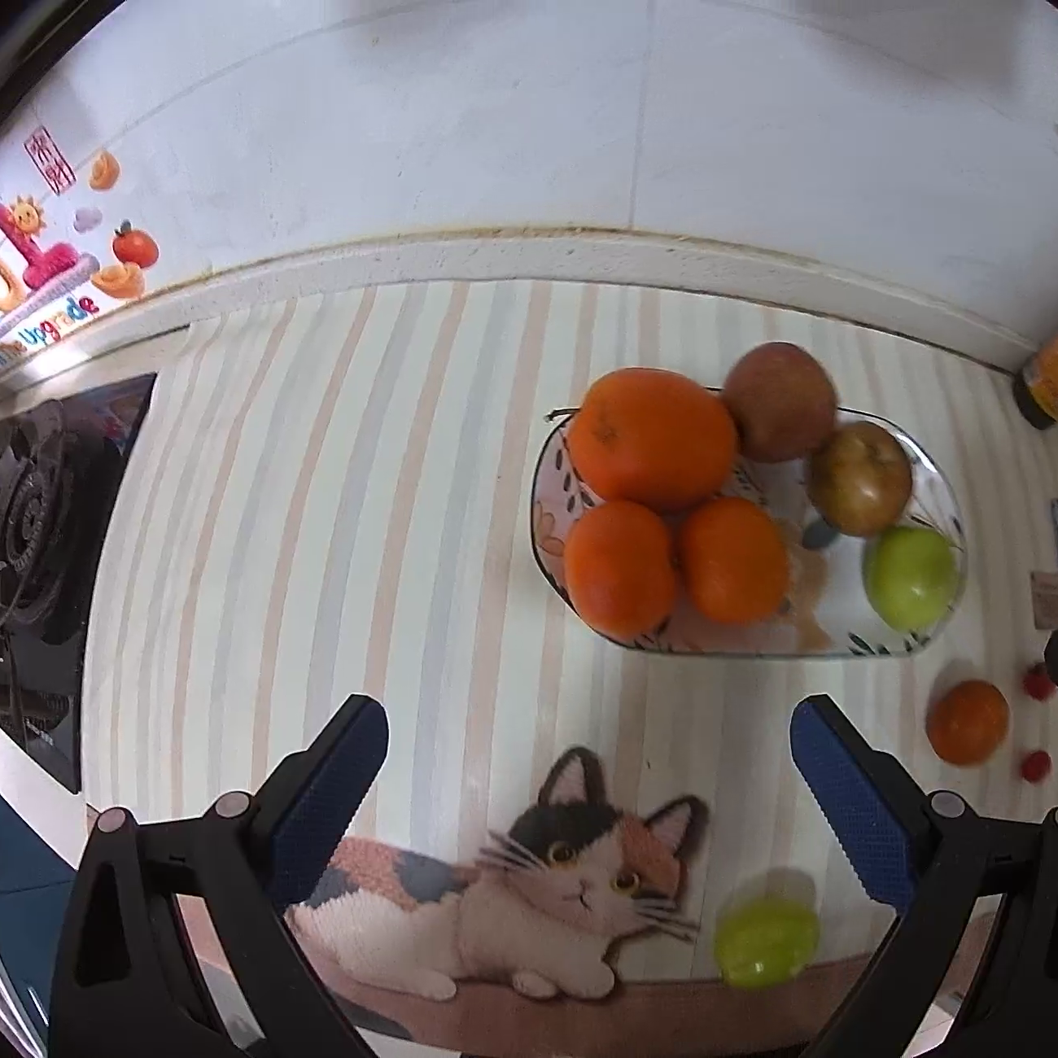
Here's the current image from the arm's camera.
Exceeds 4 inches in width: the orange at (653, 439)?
Nope

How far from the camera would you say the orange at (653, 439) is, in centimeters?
22.0 centimeters

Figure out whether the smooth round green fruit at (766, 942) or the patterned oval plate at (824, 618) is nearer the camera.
The smooth round green fruit

